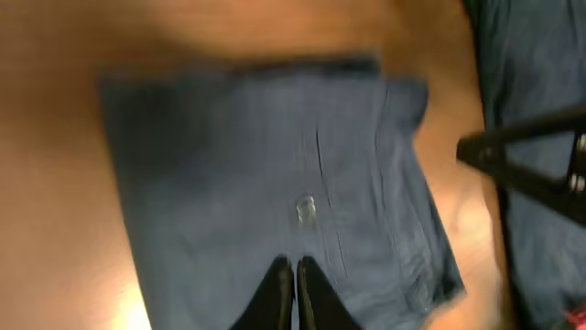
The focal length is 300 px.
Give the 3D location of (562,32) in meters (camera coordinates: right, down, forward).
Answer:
(0.360, -0.179, 0.397)

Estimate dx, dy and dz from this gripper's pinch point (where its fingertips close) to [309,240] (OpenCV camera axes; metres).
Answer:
(0.014, 0.031, 0.163)

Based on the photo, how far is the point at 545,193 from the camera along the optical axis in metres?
0.167

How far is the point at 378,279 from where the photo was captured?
29.0 cm

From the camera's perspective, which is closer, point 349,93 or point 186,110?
point 186,110

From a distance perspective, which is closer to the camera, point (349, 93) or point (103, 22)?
point (103, 22)

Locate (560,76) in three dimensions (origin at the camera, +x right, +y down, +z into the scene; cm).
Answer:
(35.7, -11.9, 39.5)

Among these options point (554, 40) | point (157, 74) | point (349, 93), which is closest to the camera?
point (157, 74)

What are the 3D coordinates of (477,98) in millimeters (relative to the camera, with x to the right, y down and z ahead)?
(228, -84, 369)

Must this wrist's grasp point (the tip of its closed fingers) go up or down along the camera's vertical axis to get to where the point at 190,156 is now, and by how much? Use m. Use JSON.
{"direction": "up", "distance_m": 0.040}

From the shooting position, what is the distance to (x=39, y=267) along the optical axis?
0.177 meters

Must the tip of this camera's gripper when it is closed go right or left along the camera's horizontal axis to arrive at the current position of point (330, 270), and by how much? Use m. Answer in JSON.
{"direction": "right", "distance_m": 0.032}

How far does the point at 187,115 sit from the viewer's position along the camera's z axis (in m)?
0.218

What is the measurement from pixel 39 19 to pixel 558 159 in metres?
0.551

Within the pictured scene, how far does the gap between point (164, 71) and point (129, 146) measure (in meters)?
0.058

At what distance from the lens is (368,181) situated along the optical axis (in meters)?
0.289

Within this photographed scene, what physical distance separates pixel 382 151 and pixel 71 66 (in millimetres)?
259

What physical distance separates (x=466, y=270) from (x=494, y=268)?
5.6cm

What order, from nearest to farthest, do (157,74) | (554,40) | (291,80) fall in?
(157,74), (291,80), (554,40)

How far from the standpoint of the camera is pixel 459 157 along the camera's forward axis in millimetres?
201

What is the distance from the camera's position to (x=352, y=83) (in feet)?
0.934

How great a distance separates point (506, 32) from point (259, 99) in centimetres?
34.2

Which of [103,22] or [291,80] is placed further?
[291,80]

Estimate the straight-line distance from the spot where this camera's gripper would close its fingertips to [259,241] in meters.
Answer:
0.148

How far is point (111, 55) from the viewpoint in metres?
0.198

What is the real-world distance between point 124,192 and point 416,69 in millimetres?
302

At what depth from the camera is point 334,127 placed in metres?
0.274
